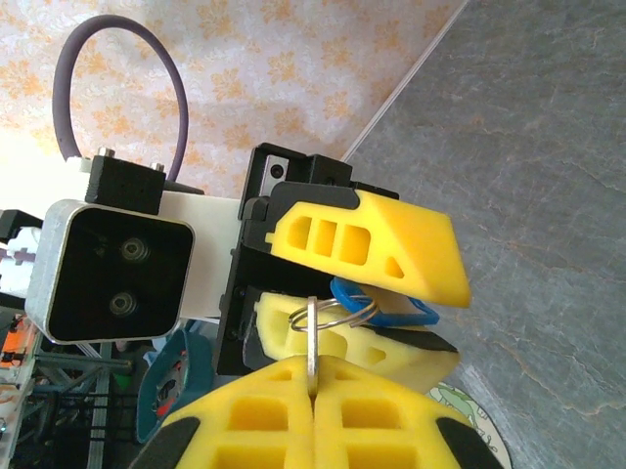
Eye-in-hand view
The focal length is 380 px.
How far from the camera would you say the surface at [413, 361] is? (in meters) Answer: 0.093 m
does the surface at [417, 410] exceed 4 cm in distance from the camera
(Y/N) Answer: Y
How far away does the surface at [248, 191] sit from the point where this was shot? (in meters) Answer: 0.162 m
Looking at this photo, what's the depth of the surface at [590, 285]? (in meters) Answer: 0.342 m
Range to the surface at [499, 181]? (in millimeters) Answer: 443 mm
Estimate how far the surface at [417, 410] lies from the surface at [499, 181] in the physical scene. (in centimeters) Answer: 43.3 cm
